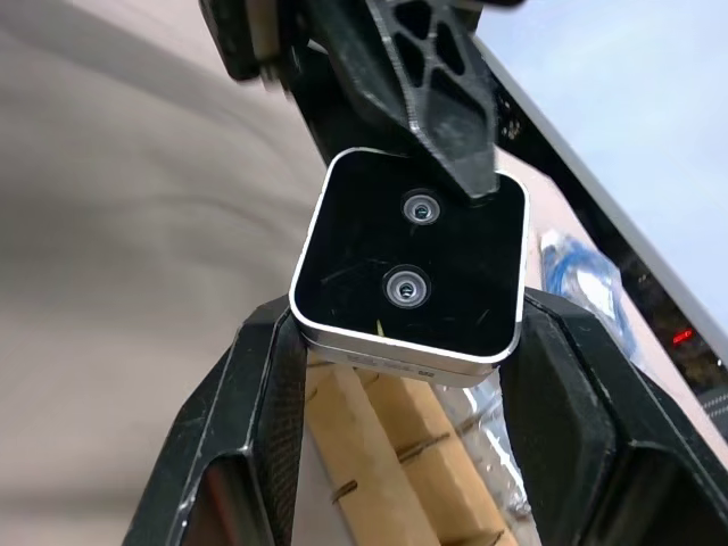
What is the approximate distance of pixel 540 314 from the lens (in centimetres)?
8.3

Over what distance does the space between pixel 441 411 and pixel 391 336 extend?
0.522 feet

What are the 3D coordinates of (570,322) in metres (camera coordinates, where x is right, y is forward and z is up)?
(0.037, 0.077, -0.009)

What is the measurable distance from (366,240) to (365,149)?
0.073 feet

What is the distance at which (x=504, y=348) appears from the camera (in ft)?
0.267

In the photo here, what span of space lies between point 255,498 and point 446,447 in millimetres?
178

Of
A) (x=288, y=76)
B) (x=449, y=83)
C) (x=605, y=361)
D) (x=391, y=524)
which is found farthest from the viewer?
(x=391, y=524)

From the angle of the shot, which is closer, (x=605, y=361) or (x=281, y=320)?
(x=605, y=361)

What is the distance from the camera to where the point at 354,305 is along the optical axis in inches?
3.44

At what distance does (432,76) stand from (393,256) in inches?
1.40

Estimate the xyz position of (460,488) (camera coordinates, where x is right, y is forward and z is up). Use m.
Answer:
(0.050, 0.213, -0.104)

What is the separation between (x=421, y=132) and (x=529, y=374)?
4.8cm

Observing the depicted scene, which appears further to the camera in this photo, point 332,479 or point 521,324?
point 332,479

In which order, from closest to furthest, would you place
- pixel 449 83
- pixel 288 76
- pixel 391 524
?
1. pixel 449 83
2. pixel 288 76
3. pixel 391 524

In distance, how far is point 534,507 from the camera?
0.250 feet

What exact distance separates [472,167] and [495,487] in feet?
0.621

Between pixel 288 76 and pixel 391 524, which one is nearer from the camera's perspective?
pixel 288 76

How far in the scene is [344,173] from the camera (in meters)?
0.099

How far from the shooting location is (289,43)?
4.94 inches

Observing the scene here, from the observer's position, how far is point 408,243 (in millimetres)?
92

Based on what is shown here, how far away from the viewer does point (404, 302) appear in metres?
0.088

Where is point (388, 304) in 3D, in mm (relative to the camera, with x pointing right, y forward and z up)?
(6, 87, -6)

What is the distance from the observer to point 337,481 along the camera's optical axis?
208 mm
